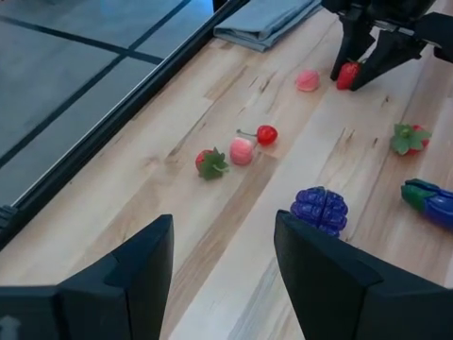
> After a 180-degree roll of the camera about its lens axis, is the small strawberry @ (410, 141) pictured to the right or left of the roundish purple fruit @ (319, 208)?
Left.
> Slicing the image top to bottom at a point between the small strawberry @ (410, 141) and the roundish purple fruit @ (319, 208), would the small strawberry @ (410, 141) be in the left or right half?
Right.
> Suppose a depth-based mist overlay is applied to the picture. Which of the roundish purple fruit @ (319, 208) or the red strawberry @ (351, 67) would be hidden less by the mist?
The roundish purple fruit.
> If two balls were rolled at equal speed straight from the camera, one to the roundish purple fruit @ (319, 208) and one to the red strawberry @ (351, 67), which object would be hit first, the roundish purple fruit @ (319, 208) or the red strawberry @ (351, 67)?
The roundish purple fruit.
